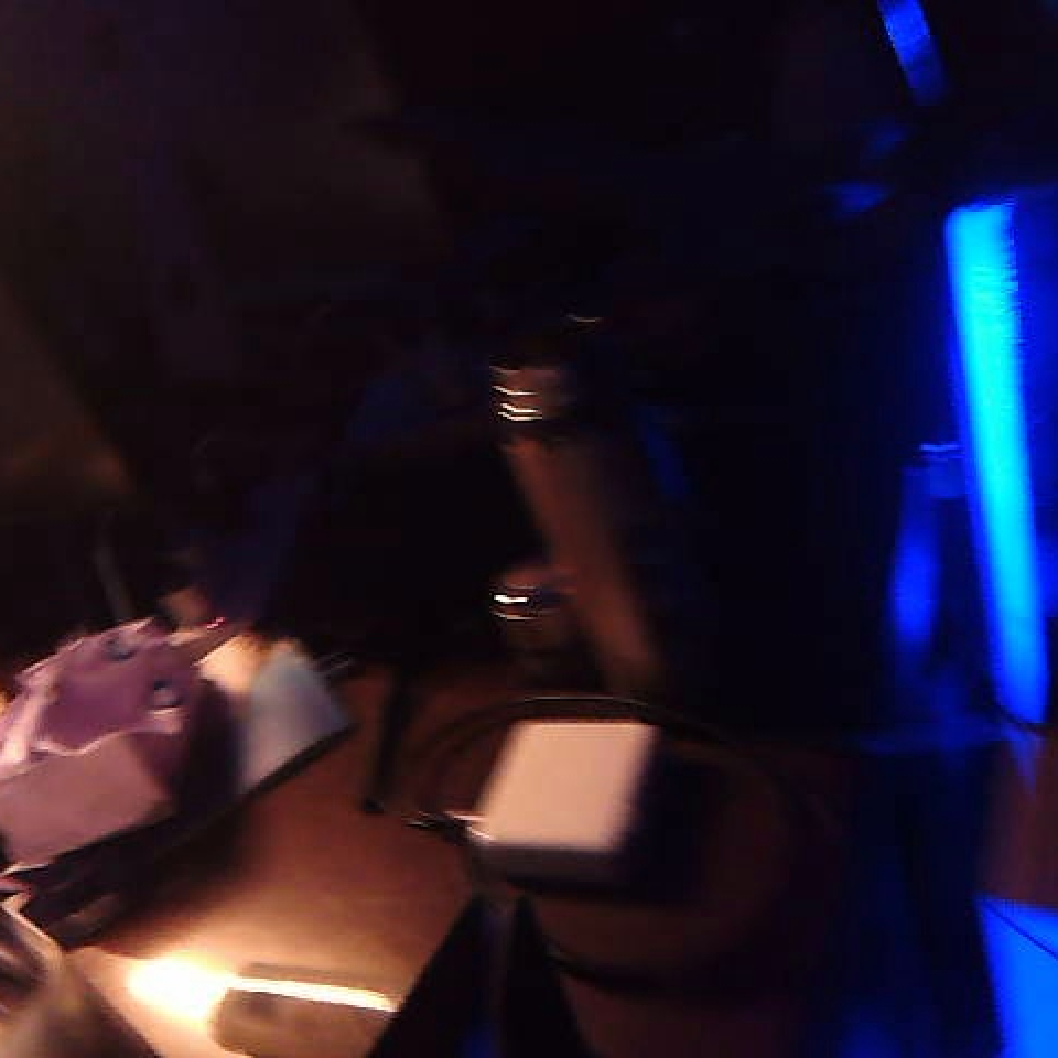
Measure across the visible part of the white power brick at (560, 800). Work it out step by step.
Physical span ≈ 8.3 cm
Opposite edges: (546, 880), (575, 721)
Apparent span = √((575 − 546)² + (880 − 721)²) = 162 px
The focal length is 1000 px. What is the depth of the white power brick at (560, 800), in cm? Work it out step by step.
Distance from the camera = focal length × physical span ÷ apparent span = 1000 × 8.3 ÷ 162 = 51.2 cm
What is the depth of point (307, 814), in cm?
58.8
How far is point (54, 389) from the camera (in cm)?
65.9
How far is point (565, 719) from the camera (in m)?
0.574
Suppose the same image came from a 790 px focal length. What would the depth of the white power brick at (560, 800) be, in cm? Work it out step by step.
Distance from the camera = focal length × physical span ÷ apparent span = 790 × 8.3 ÷ 162 = 40.5 cm
